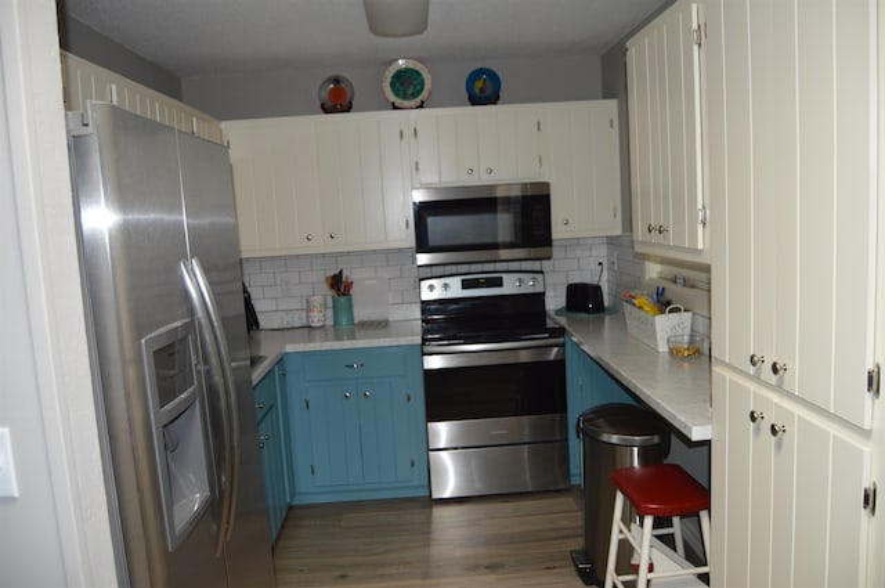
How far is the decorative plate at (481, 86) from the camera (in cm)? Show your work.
Edges: (483, 67), (483, 105)
Actual size: about 22.0 cm
Size in the image = 105 - 67 = 38 px
Focal length: about 640 px
Depth = focal length * actual size / size in the image = 640 * 22.0 / 38 = 370.5 cm
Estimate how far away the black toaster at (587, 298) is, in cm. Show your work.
Edges: (565, 298), (604, 298)
Actual size: about 23.3 cm
Size in the image = 604 - 565 = 39 px
Depth = focal length * actual size / size in the image = 640 * 23.3 / 39 = 382.4 cm
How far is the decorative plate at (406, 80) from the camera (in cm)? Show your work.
Edges: (406, 58), (406, 109)
Actual size: about 28.6 cm
Size in the image = 109 - 58 = 51 px
Depth = focal length * actual size / size in the image = 640 * 28.6 / 51 = 358.9 cm
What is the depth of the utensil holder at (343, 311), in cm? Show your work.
Edges: (342, 295), (344, 327)
Actual size: about 19.8 cm
Size in the image = sqrt((344 - 342)^2 + (327 - 295)^2) = 32 px
Depth = focal length * actual size / size in the image = 640 * 19.8 / 32 = 396.0 cm
